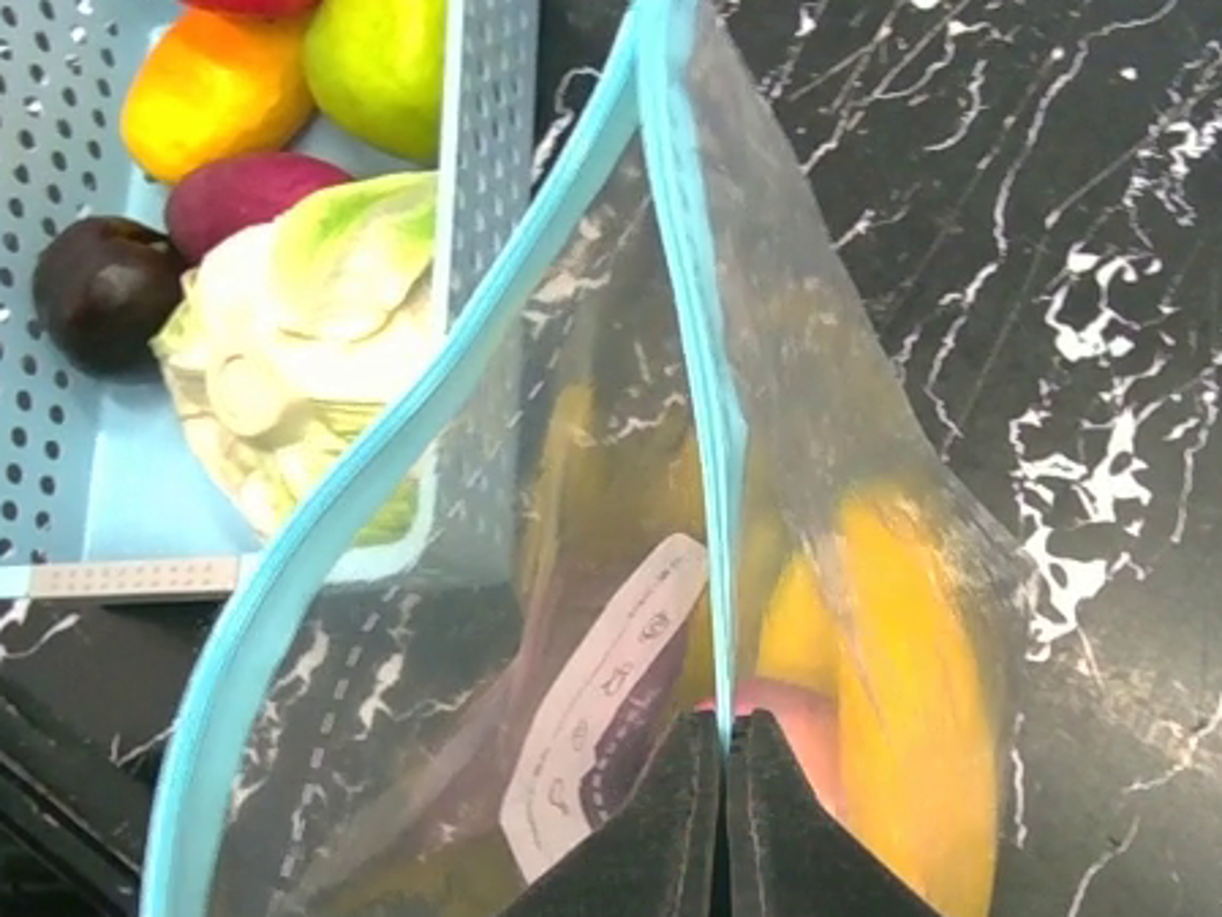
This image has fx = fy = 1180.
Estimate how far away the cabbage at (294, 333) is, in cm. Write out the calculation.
Real size ≈ 12.7 cm
Endpoints: (191, 446), (435, 182)
Size in pixels = √((435 - 191)² + (446 - 182)²) = 359 px
Depth = focal length · real size / size in pixels = 1180 · 12.7 / 359 = 41.7 cm
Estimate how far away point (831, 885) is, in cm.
9.1
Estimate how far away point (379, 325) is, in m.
0.381
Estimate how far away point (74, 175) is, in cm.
49.0
